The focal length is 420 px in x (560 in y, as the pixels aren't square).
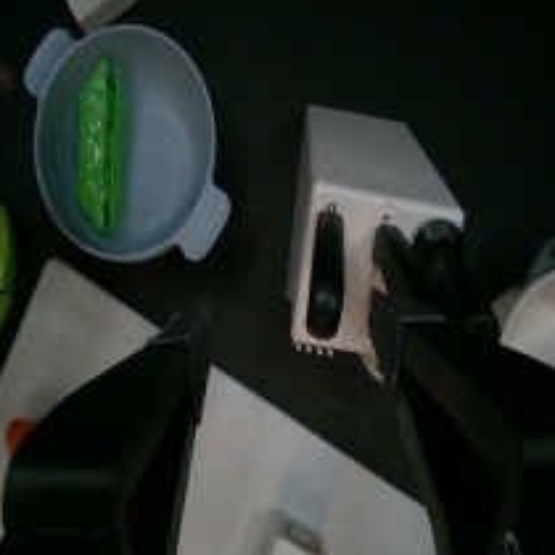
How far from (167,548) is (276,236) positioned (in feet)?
0.79

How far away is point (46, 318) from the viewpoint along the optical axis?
31.6 cm

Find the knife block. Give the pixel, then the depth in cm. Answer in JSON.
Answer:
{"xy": [371, 231], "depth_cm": 19.5}

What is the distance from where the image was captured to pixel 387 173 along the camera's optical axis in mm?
217

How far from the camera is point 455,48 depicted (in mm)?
343

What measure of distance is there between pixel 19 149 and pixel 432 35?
347 mm

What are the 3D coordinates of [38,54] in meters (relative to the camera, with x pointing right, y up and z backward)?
(-0.167, 0.117, -0.282)

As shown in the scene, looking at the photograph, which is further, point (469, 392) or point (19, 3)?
point (19, 3)

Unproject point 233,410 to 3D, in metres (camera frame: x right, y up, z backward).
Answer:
(-0.033, -0.076, -0.315)

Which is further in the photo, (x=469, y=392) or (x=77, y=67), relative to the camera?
(x=77, y=67)

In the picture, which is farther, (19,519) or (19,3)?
(19,3)

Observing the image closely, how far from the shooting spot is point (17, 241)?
1.066 ft

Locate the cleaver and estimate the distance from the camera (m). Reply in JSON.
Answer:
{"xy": [326, 273], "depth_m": 0.154}

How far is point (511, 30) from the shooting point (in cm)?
34.5

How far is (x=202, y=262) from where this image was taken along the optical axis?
1.071 ft

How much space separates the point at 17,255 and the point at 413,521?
1.127 feet

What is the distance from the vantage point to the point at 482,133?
337 mm

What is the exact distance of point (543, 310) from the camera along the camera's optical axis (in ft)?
1.03

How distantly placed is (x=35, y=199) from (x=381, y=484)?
319 mm
